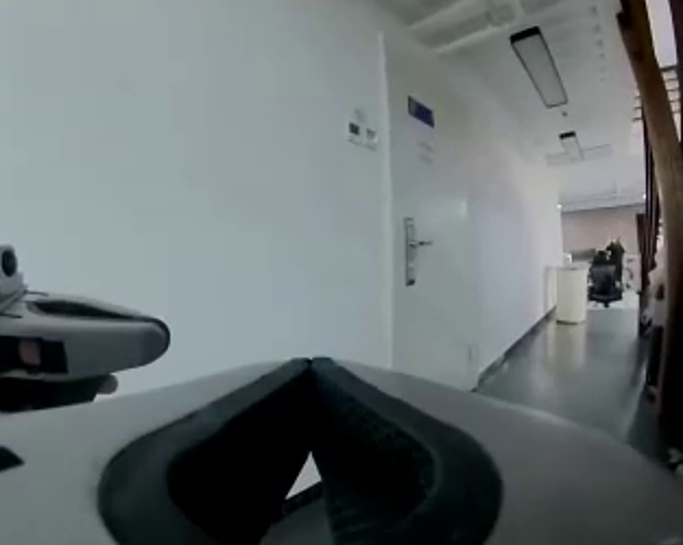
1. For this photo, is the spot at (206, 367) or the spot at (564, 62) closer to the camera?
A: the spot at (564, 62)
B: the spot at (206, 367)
B
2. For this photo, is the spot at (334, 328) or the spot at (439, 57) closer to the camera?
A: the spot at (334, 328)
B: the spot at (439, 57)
A
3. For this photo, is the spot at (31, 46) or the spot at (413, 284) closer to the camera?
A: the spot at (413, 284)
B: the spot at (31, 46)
B
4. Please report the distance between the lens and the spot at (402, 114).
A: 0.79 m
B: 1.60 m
B
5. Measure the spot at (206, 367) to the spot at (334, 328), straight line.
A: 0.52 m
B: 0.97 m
A
